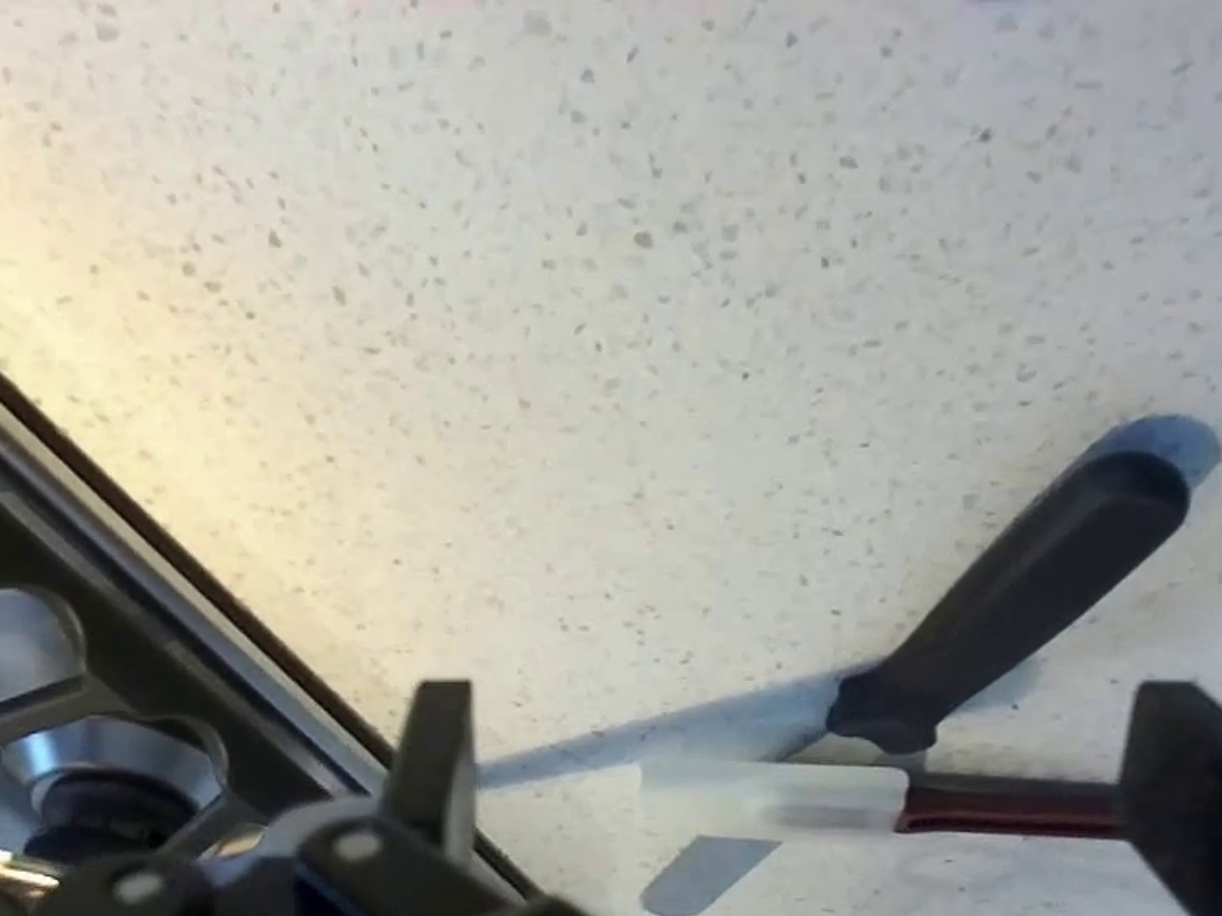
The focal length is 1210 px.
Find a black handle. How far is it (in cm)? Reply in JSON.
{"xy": [1102, 520], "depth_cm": 29.6}
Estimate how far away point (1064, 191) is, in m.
0.26
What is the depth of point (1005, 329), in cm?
28.4
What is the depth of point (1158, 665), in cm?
36.0
